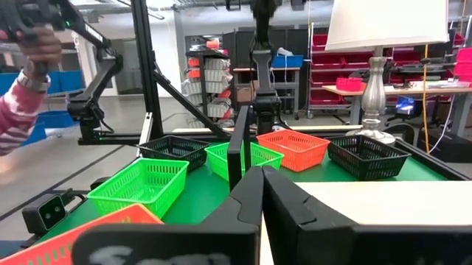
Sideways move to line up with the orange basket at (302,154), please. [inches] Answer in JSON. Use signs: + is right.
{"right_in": 5.1}

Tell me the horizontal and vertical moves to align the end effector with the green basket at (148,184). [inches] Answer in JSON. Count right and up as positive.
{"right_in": -7.8, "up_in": -8.5}

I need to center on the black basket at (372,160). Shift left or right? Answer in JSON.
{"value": "right"}

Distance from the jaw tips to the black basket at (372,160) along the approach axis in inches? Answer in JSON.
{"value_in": 12.5}

